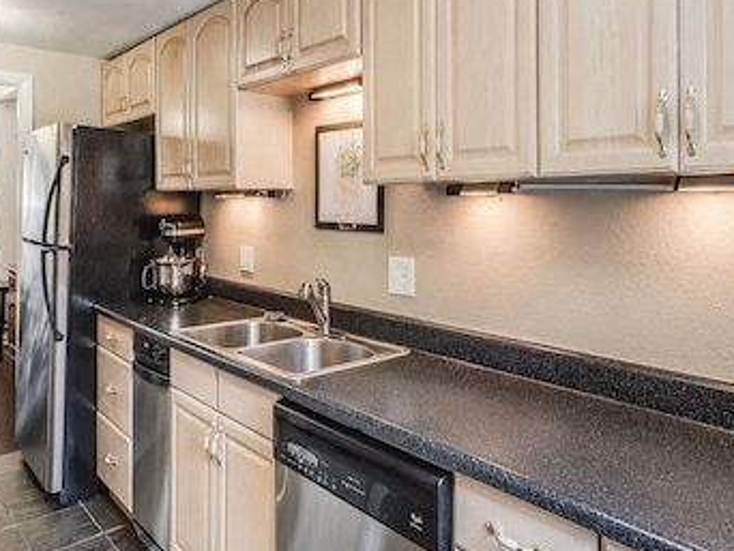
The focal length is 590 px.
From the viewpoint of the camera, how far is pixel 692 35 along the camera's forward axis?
1108 millimetres

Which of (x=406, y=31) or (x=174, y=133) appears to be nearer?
(x=406, y=31)

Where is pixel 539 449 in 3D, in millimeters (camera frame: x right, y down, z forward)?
(325, 324, 1242)

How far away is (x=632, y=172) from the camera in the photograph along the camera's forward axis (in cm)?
122

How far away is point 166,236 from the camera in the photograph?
2874mm

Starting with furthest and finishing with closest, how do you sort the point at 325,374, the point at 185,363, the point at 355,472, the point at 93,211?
the point at 93,211, the point at 185,363, the point at 325,374, the point at 355,472

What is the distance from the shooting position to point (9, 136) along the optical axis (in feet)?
16.5

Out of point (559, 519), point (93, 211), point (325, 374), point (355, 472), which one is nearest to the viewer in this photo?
point (559, 519)

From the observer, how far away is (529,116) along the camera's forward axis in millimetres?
1357

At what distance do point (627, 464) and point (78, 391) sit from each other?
2354 millimetres

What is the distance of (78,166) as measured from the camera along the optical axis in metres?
2.51

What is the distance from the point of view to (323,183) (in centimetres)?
234

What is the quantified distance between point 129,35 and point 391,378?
91.1 inches

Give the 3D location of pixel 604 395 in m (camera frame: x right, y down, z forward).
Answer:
(0.57, 0.28, 1.56)

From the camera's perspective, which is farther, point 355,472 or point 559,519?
point 355,472

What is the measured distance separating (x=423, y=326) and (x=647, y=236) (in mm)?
725

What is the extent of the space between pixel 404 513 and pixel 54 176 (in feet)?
7.01

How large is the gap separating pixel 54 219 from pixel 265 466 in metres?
1.62

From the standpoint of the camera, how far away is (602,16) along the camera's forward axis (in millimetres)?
1217

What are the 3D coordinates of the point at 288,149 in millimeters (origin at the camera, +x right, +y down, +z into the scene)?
(-343, -549, 2447)

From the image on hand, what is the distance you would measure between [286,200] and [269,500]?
124 cm

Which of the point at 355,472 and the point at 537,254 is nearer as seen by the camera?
the point at 355,472

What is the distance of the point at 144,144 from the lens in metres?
2.77
